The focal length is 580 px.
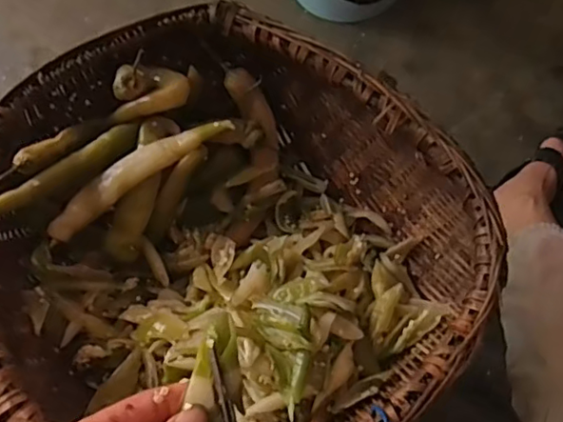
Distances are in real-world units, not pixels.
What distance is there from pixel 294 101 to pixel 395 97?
0.376ft

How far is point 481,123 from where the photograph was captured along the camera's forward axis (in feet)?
2.95

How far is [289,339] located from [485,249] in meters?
0.15

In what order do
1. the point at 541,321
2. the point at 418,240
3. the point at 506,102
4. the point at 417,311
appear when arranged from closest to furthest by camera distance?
the point at 417,311
the point at 418,240
the point at 541,321
the point at 506,102

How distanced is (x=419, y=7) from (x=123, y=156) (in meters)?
0.67

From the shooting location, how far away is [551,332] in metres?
0.55

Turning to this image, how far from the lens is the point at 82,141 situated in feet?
1.51

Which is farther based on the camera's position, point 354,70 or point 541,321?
point 541,321

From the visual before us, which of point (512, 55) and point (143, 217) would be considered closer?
point (143, 217)

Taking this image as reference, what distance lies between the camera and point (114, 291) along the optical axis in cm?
45.9

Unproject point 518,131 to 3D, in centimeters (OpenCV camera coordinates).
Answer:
(36.1, -12.0, 88.7)

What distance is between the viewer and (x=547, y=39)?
0.93 metres

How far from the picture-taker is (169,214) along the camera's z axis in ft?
1.59

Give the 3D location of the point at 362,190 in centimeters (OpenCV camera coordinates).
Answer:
(7.2, -1.8, 51.6)

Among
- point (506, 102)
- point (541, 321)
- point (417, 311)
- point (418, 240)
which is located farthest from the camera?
point (506, 102)

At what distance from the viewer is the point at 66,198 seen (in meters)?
0.45

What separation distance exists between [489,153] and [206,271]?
57.7cm

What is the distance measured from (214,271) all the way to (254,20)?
0.20 metres

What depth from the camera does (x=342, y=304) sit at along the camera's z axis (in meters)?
0.42

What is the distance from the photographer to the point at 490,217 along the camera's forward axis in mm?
407

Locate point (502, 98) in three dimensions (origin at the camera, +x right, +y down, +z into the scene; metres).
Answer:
(0.343, -0.174, 0.907)

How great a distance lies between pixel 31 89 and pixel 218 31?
0.499 ft

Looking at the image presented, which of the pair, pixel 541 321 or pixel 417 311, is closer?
pixel 417 311
